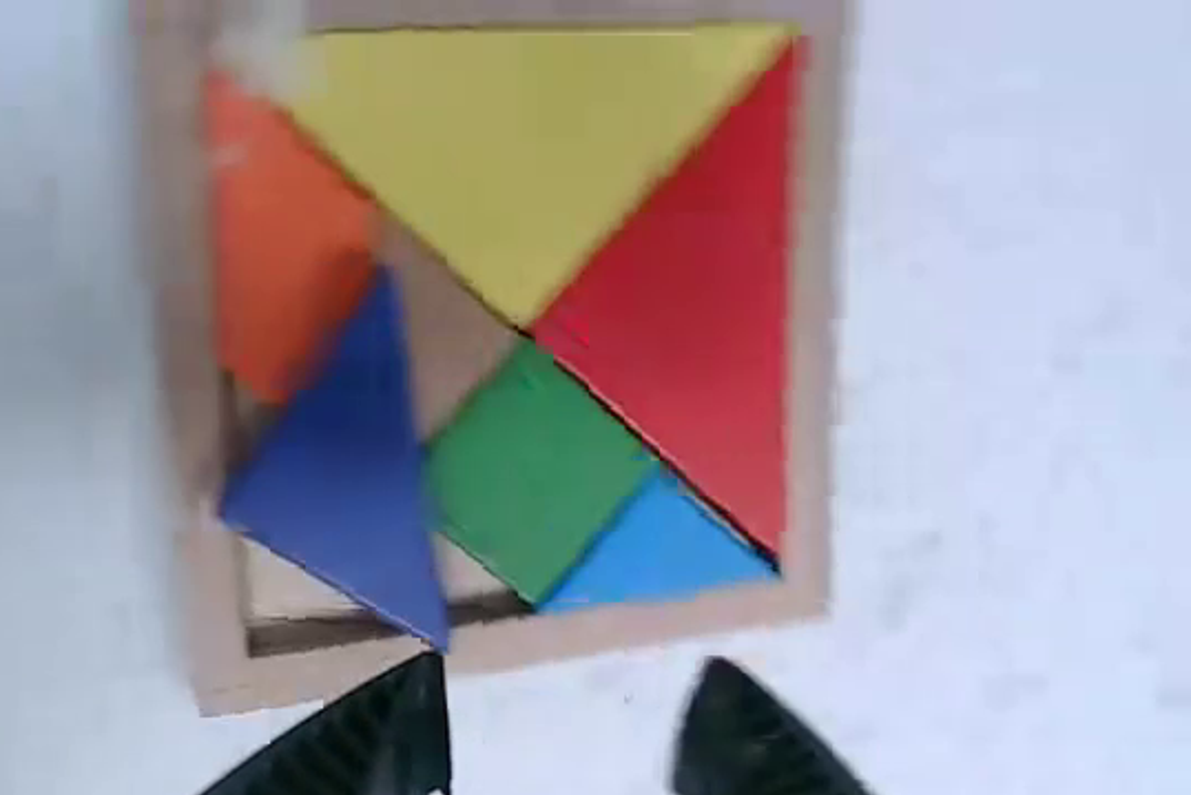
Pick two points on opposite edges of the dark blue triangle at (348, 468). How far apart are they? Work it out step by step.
Physical size: about 3.3 cm
Opposite edges: (225, 486), (424, 457)
Apparent size = sqrt((424 - 225)^2 + (486 - 457)^2) = 201 px
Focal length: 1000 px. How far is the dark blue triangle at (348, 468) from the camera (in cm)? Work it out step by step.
Distance = focal length * physical size / apparent size = 1000 * 3.3 / 201 = 16.4 cm
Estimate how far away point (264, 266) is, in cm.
16.0
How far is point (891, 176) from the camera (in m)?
0.172
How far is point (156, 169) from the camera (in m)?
0.154
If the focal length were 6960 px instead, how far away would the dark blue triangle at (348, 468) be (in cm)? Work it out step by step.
Distance = focal length * physical size / apparent size = 6960 * 3.3 / 201 = 114.3 cm
